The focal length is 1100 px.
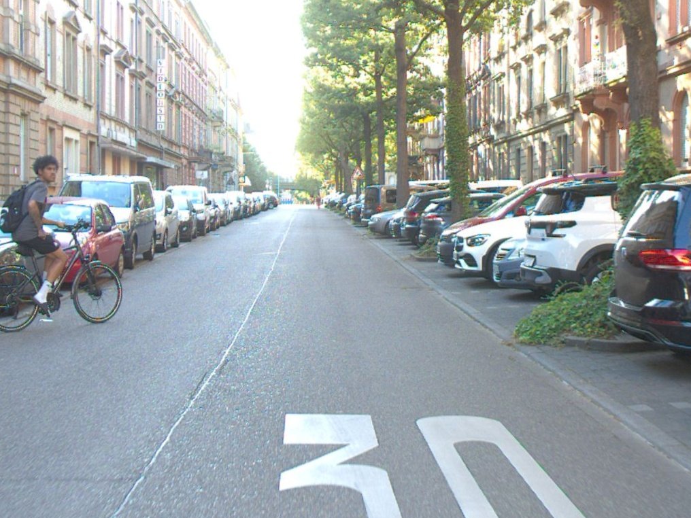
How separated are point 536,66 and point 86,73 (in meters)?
20.3

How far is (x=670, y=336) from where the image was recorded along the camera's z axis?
8969mm

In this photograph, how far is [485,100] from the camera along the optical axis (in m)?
64.7

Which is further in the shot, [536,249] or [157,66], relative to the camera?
[157,66]

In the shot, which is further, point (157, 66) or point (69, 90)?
point (157, 66)

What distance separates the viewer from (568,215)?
13.6 m

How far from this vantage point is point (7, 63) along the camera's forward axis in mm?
33621

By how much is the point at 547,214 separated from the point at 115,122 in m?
41.6

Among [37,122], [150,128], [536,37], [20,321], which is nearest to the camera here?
[20,321]

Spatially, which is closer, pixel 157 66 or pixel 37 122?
pixel 37 122

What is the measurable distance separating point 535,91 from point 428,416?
4443 cm

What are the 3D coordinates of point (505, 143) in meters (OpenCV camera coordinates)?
(8.46, -5.81, 57.62)

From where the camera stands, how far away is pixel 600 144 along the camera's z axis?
39.1 m

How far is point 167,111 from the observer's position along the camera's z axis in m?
73.7

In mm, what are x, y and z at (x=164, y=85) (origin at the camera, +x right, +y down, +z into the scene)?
(-10990, -10079, 66563)

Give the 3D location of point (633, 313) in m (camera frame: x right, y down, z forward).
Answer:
(2.45, 0.44, 9.34)

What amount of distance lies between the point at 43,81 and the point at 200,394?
1268 inches

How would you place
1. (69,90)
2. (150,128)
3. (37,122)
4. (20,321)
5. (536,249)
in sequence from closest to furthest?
(20,321) < (536,249) < (37,122) < (69,90) < (150,128)

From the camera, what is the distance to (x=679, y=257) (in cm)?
885

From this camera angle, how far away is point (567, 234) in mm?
13485

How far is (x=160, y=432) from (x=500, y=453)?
7.19 feet

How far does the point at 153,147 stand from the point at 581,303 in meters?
55.0

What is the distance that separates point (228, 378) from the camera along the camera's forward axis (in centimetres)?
928
